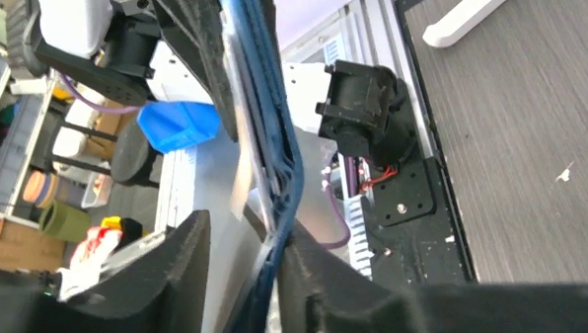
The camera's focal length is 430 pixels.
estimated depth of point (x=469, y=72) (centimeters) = 53.2
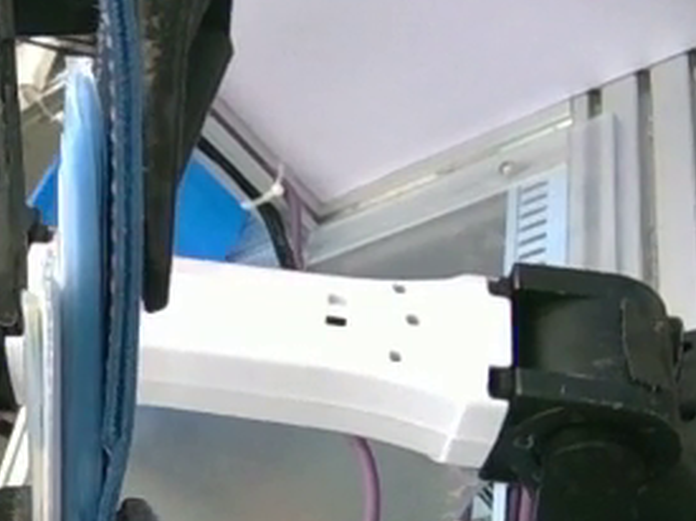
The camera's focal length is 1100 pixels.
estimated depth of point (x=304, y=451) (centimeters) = 69.7
